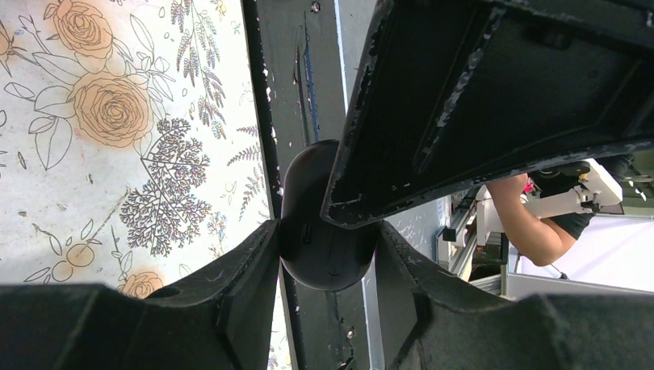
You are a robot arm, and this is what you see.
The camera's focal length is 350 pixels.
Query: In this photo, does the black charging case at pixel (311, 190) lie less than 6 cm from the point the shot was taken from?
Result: nope
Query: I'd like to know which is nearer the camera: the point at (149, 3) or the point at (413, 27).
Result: the point at (413, 27)
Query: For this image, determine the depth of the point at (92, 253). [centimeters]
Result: ~18.1 cm
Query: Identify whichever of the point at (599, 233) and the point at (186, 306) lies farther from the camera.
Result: the point at (599, 233)
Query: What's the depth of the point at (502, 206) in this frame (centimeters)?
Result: ~90.6 cm
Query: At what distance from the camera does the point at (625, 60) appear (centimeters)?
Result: ~7.6 cm
